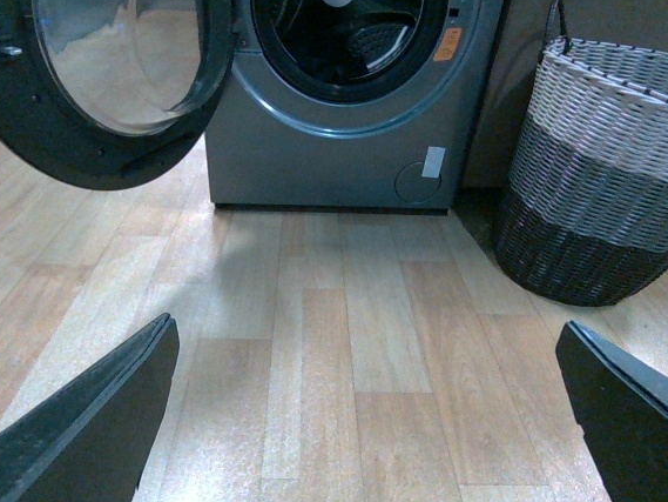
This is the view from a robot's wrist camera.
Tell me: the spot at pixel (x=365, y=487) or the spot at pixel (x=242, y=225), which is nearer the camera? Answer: the spot at pixel (x=365, y=487)
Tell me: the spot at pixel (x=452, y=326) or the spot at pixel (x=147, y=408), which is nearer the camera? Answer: the spot at pixel (x=147, y=408)
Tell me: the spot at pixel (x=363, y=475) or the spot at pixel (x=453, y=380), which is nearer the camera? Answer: the spot at pixel (x=363, y=475)
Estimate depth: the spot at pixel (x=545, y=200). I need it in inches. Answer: 35.9 inches
